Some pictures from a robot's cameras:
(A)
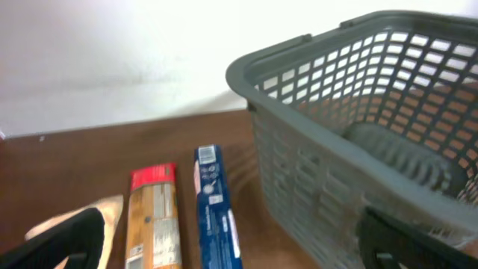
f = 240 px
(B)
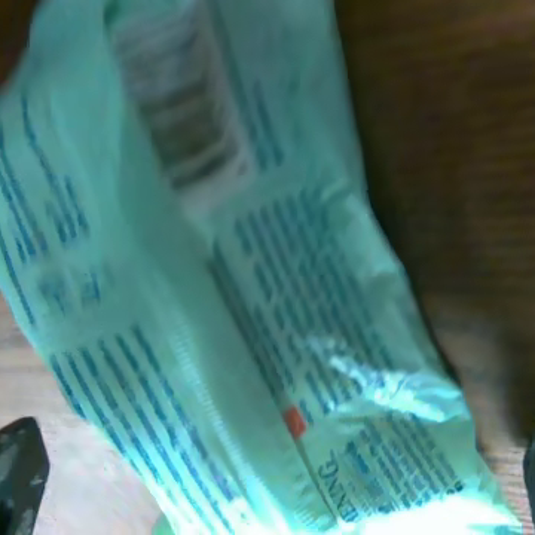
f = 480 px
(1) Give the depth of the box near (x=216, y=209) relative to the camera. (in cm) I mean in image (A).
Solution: Approx. 38.1cm
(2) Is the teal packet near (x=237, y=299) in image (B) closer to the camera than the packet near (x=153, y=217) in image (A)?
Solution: Yes
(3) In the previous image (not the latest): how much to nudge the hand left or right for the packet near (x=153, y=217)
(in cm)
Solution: 15.3cm left
